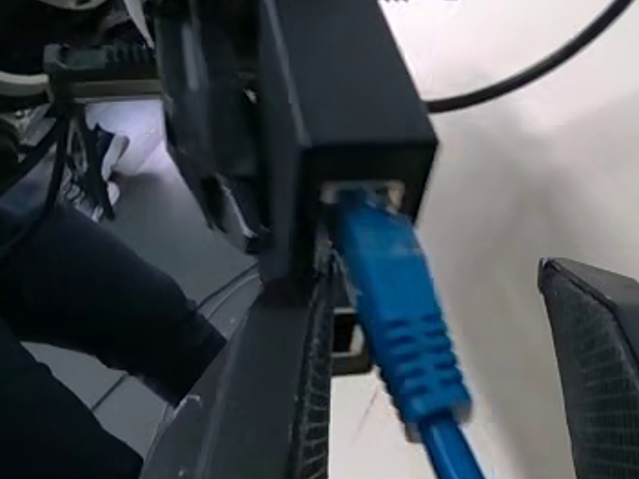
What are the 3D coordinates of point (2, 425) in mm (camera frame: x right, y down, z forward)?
(-318, 187, 745)

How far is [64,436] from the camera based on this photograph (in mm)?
790

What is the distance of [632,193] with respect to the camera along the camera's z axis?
0.259 meters

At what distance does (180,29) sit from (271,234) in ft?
0.168

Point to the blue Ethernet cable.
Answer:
(398, 311)

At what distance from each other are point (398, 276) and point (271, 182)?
0.098 ft

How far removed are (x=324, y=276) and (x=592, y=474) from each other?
0.038 metres

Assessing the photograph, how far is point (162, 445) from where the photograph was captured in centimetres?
6.7

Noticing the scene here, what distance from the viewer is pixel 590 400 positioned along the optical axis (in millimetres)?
78

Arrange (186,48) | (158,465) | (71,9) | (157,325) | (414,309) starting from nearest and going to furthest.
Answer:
(158,465) < (414,309) < (186,48) < (71,9) < (157,325)

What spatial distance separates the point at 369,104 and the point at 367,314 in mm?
29

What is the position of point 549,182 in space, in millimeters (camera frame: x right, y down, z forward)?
(93, -23, 284)

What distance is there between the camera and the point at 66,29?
267mm

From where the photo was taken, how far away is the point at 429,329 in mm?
92

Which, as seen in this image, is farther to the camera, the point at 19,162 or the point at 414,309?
the point at 19,162

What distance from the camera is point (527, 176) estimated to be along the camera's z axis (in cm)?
29.1

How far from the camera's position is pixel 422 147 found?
3.85 inches

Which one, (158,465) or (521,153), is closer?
(158,465)
